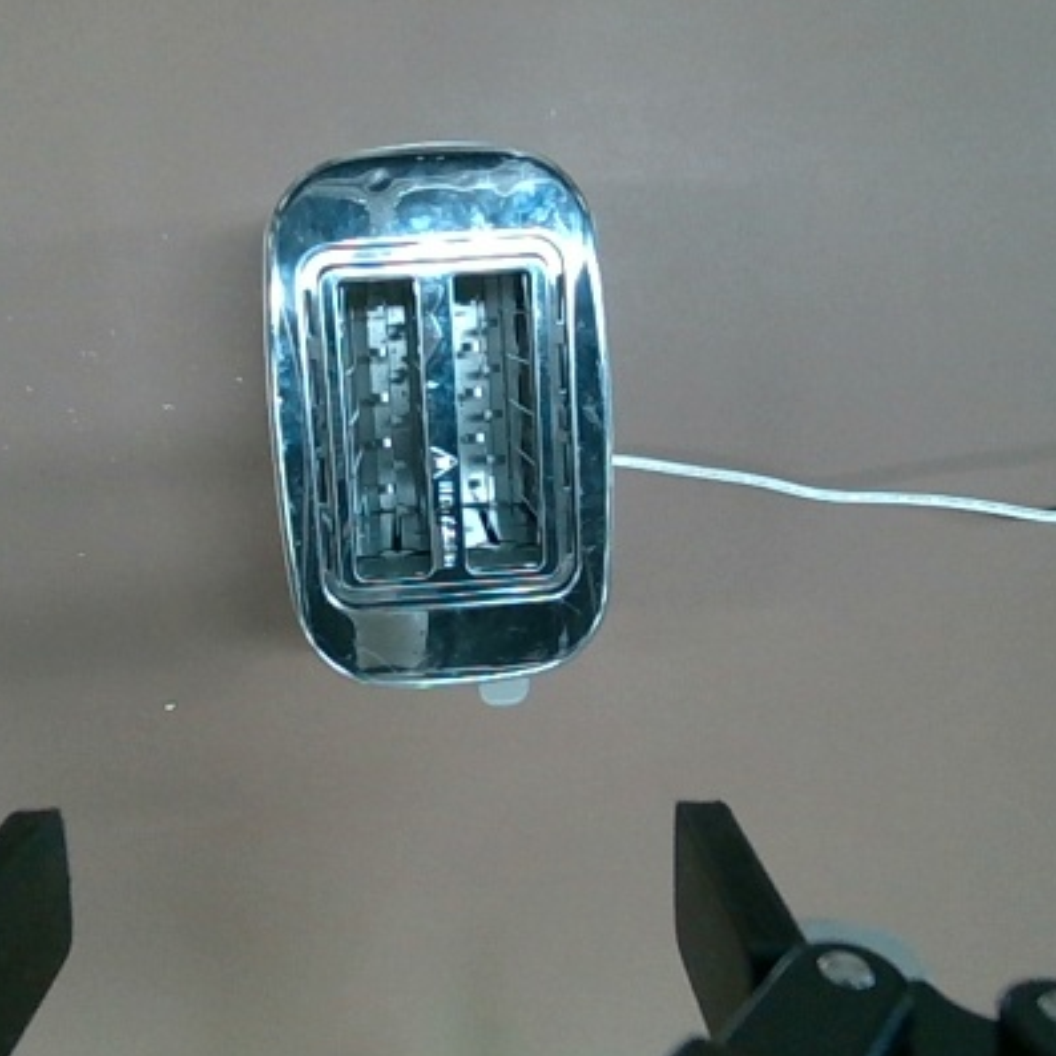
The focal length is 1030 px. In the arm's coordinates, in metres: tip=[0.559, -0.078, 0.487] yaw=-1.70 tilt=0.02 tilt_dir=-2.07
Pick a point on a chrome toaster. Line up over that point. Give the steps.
Chrome toaster: at (434, 448)
Spot straight below the gripper: (398, 469)
Offset right in the image ≈ 0.018 m
Offset up in the image ≈ 0.022 m
Image right, in the arm's axes = (cos(yaw), sin(yaw)) = (cos(-1.70), sin(-1.70)) = (-0.129, -0.992)
Image up, in the arm's axes = (-sin(yaw), cos(yaw)) = (0.992, -0.129)
Move = offset right * image right + offset up * image up = 0.018 * (-0.129, -0.992) + 0.022 * (0.992, -0.129) = (0.020, -0.021) m
Target = tip + move = (0.559, -0.078) + (0.020, -0.021) = (0.579, -0.099) m
Length of the move = sqrt(0.020^2 + (-0.021)^2) = 0.029 m
Lined up before moving (within 0.02 m)? 0.029 >= 0.02, so no
